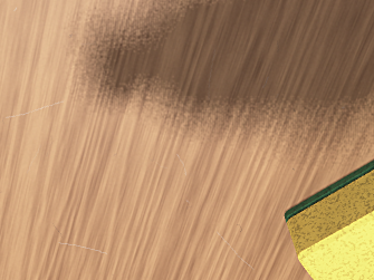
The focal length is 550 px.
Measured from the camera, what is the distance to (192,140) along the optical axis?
254mm

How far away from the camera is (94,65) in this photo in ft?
0.78

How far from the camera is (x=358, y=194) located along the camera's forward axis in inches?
9.64

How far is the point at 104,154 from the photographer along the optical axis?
0.26m

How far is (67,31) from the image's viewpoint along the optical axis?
23.2cm

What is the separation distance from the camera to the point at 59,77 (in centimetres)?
24.0

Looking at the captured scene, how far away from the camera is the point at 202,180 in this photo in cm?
26.2

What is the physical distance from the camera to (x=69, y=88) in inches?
9.55
